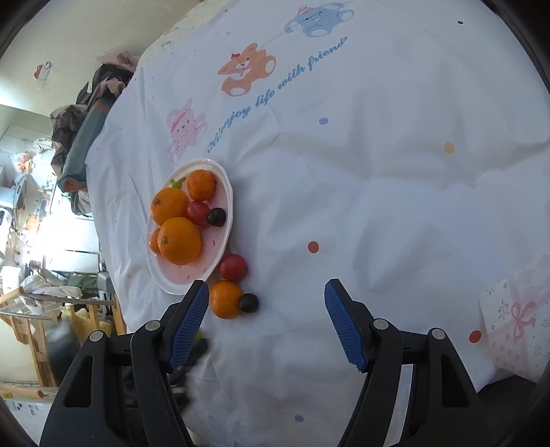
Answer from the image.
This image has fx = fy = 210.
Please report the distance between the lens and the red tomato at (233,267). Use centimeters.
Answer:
Somewhere near 22.5 centimeters.
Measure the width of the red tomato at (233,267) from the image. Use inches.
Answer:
Somewhere near 1.2 inches.
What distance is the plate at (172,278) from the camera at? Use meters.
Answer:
That's 0.285 meters.
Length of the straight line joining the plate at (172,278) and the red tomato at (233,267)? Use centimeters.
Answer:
12.4 centimeters or so.
